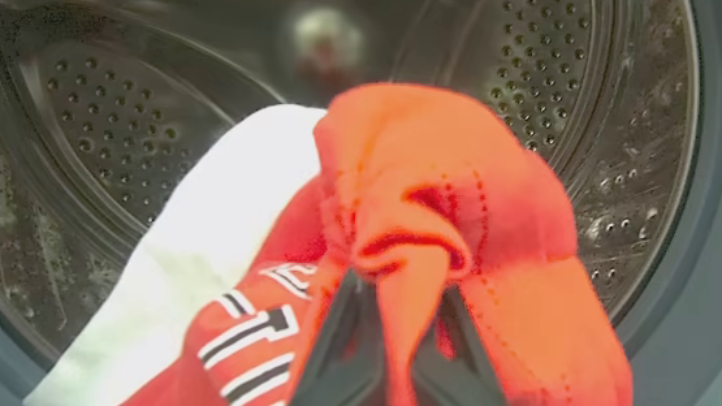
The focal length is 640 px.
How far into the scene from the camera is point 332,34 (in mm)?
518

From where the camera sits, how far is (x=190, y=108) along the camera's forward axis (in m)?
0.543

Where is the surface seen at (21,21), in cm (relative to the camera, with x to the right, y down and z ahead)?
(-26.0, -14.0, 51.0)

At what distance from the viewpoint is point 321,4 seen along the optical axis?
1.670ft

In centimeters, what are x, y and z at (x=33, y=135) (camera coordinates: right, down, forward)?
(-26.5, -5.4, 53.9)

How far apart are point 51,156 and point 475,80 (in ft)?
1.183

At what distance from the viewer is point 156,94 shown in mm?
539

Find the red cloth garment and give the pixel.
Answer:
(442, 194)

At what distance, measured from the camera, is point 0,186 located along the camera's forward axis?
48.6 cm

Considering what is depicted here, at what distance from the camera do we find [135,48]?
52.3cm

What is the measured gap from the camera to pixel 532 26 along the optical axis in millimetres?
512

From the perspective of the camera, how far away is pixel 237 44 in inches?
20.53
